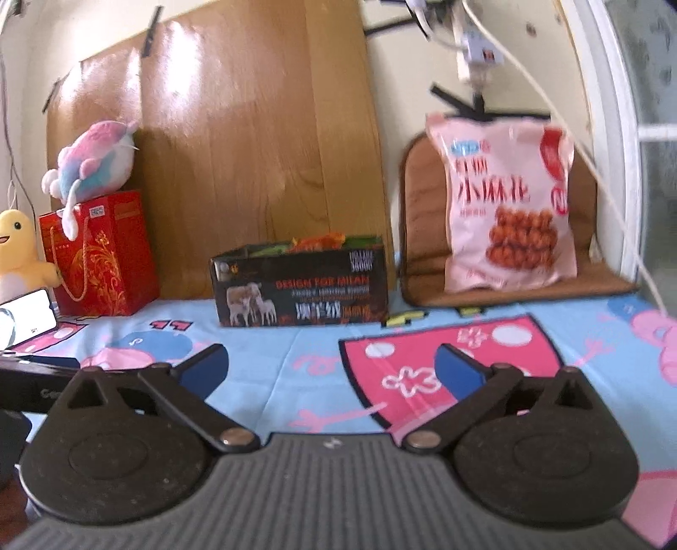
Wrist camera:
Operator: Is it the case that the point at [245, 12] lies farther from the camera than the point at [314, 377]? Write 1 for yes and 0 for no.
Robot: 1
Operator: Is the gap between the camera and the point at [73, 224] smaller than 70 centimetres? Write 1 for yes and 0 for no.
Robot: 1
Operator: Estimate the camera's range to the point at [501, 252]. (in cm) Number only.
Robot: 35.0
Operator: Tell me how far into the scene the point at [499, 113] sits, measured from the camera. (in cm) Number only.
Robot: 39.7
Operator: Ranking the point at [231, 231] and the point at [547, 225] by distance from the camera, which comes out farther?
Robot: point at [231, 231]
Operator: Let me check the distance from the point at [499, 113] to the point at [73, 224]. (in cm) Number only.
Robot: 67.0
